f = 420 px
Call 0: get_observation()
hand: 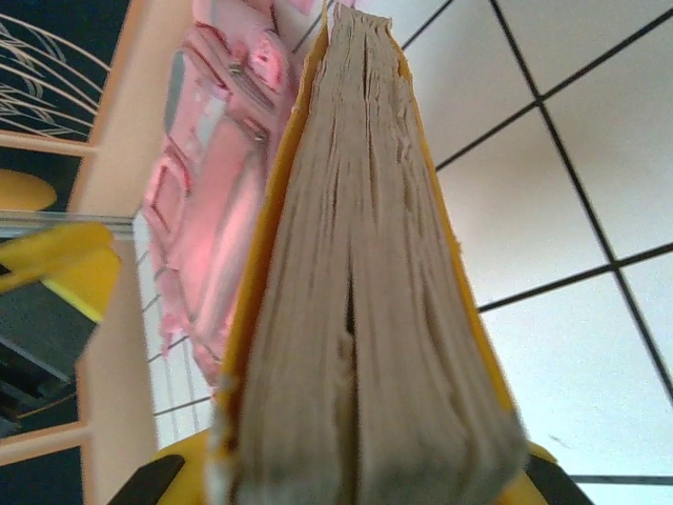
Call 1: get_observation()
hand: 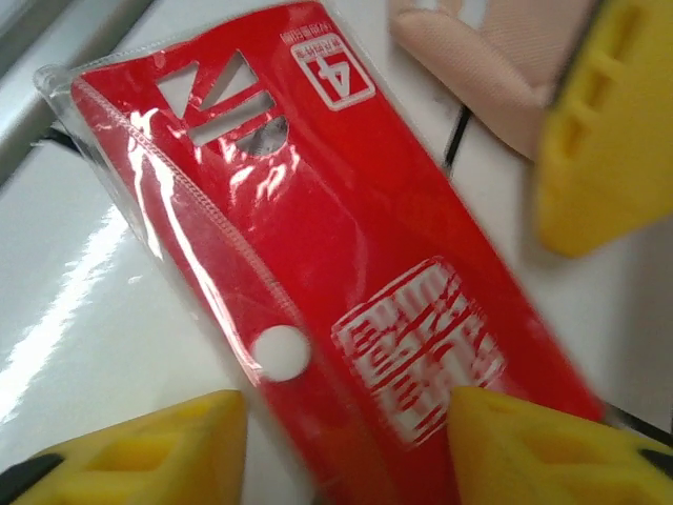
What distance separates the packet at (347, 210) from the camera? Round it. approximately 11cm
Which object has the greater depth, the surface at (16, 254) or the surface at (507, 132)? the surface at (507, 132)
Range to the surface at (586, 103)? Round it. approximately 9cm
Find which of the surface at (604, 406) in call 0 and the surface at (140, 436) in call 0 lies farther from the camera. the surface at (140, 436) in call 0
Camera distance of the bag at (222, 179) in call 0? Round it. approximately 41cm
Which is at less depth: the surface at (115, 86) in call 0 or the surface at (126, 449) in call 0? the surface at (115, 86) in call 0
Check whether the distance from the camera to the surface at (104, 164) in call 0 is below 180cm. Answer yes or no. yes
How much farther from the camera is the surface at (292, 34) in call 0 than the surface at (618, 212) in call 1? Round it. 32cm
